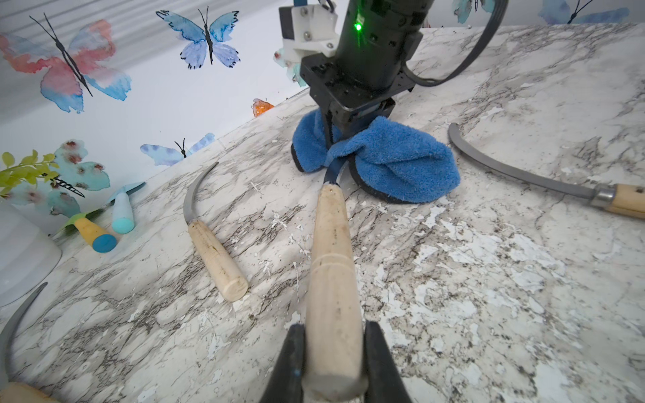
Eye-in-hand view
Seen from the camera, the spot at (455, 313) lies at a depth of 6.3 inches.
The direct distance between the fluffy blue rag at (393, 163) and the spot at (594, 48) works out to 15.1 inches.
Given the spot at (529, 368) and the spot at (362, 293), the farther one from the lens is the spot at (362, 293).
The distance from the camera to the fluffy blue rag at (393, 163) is 8.2 inches.
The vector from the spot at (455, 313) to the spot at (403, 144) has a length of 5.0 inches.
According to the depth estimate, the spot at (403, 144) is 7.7 inches from the camera.
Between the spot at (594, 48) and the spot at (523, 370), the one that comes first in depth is the spot at (523, 370).
